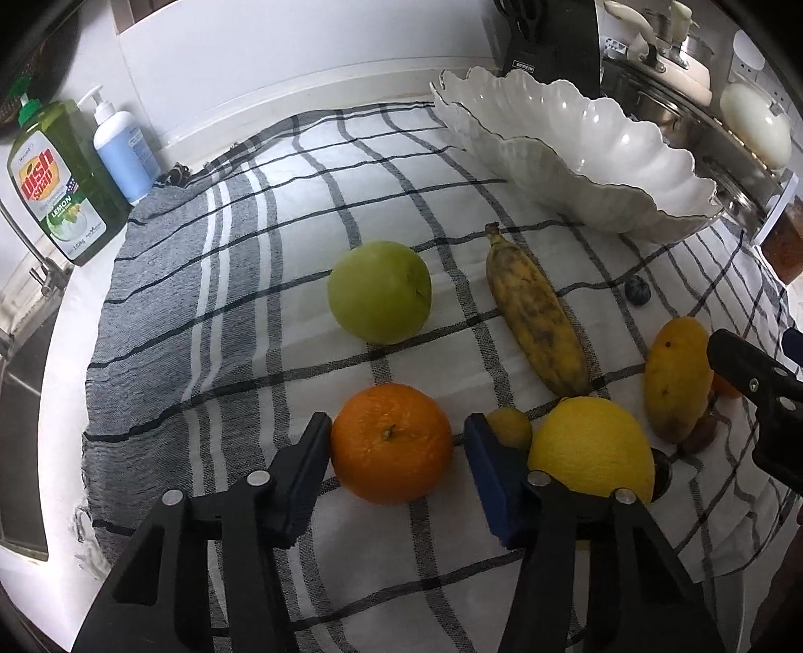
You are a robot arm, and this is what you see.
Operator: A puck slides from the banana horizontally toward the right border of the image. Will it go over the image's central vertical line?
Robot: No.
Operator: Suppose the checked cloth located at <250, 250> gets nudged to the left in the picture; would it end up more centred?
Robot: No.
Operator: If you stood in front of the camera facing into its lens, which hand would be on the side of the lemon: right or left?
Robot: Left.
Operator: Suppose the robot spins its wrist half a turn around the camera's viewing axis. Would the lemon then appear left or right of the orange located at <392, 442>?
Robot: Left.
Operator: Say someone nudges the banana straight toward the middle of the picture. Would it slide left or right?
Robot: Left.
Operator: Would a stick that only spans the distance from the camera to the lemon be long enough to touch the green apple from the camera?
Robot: No.
